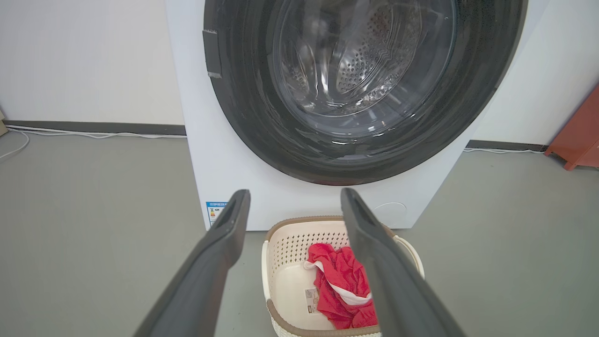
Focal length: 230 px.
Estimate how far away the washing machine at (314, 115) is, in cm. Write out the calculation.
Physical span ≈ 58.4 cm
Edge pixels: (184, 115), (481, 115)
Span in the image = 481 − 184 = 297 px
Distance from the camera = focal length × physical span ÷ span in the image = 230 × 58.4 ÷ 297 = 45.2 cm
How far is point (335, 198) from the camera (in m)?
0.587
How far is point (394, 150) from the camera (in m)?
0.486
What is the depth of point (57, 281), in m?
0.504
